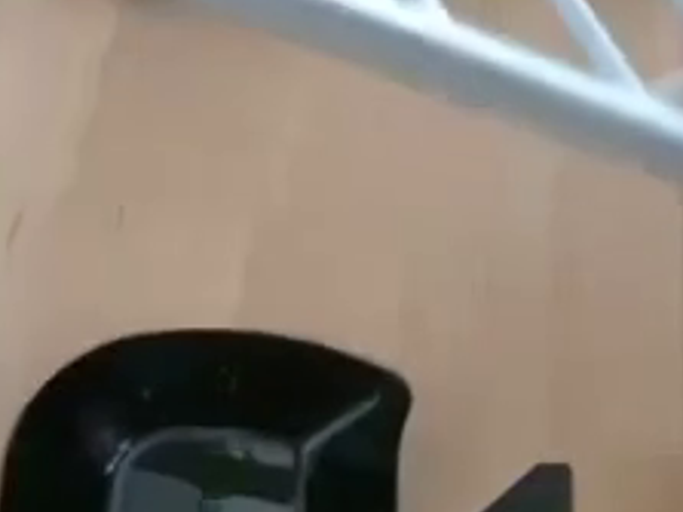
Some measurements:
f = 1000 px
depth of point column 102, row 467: 244mm
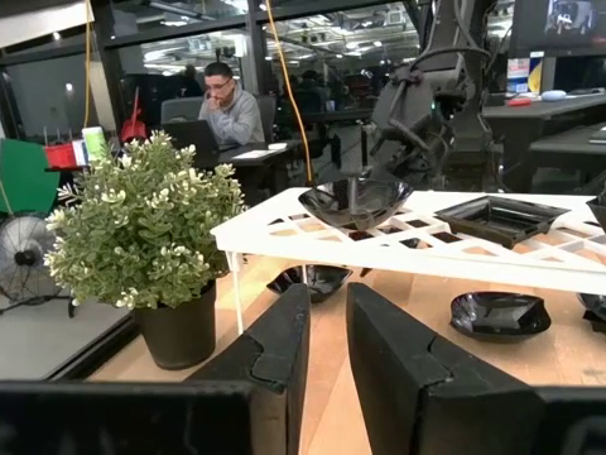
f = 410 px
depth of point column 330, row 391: 346mm
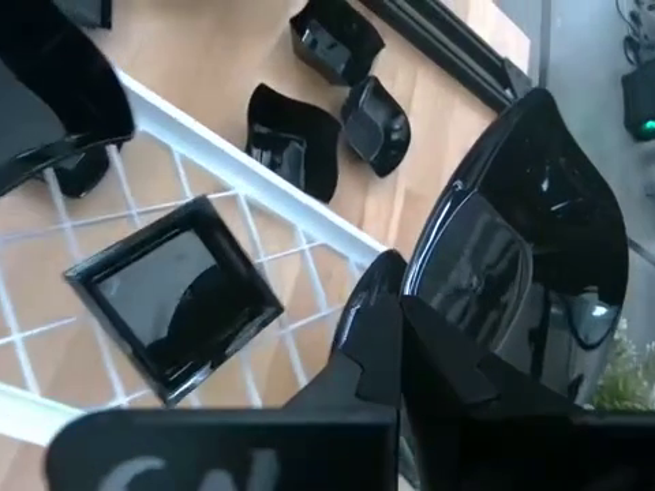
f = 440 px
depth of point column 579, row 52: 2775mm
